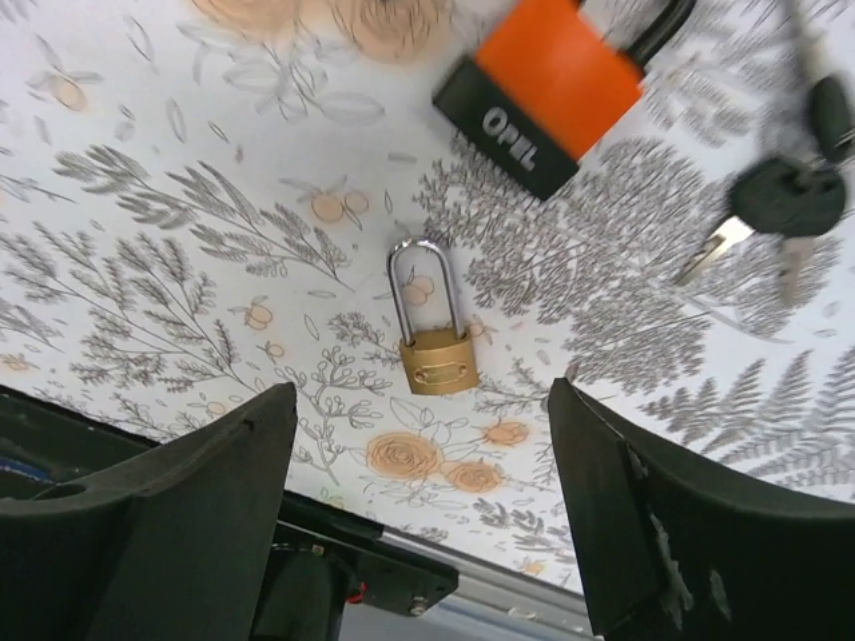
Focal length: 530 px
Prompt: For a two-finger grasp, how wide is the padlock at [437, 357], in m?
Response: Maybe 0.024 m.

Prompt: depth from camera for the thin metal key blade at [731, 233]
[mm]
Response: 181 mm.

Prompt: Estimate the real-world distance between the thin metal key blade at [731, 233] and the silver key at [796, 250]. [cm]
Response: That's roughly 2.6 cm.

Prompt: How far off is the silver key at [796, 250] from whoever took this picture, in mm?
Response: Around 184 mm.

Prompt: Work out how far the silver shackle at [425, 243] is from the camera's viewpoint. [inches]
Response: That's 7.6 in.

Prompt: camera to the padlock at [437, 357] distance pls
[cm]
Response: Its depth is about 21.3 cm.

